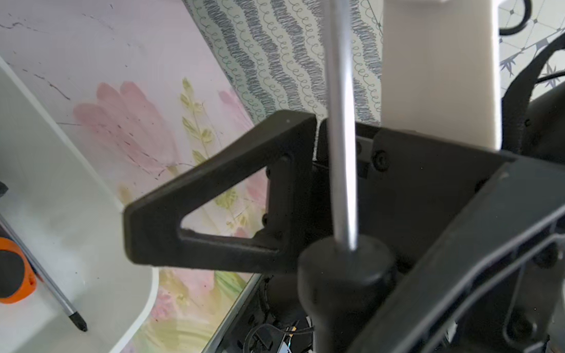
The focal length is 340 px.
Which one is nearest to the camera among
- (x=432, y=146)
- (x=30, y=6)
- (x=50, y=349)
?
(x=432, y=146)

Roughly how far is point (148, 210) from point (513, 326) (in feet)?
0.353

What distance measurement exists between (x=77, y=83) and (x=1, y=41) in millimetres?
58

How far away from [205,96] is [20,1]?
8.77 inches

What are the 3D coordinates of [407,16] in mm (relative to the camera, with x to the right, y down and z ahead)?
(44, -52, 119)

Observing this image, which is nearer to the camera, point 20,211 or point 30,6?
point 20,211

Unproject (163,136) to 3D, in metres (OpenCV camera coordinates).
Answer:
(-0.136, -0.042, 0.463)

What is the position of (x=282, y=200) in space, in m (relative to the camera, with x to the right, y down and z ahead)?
(0.001, 0.009, 0.143)

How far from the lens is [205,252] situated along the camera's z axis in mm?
116

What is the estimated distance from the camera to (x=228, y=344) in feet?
1.245

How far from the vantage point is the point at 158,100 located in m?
0.484

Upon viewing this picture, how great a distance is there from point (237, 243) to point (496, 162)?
0.297ft

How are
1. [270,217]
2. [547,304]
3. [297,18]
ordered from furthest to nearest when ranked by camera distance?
1. [297,18]
2. [270,217]
3. [547,304]

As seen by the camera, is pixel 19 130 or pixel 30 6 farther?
pixel 30 6

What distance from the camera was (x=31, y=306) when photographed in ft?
0.898

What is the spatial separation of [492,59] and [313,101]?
1.986 ft

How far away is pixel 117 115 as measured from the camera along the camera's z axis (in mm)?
421

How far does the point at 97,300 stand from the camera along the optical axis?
0.297 meters

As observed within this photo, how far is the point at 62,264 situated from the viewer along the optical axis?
11.87 inches

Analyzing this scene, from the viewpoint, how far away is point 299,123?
0.135 meters

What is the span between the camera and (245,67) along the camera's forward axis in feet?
2.392

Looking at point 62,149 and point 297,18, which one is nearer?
point 62,149

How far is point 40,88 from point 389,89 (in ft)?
1.119
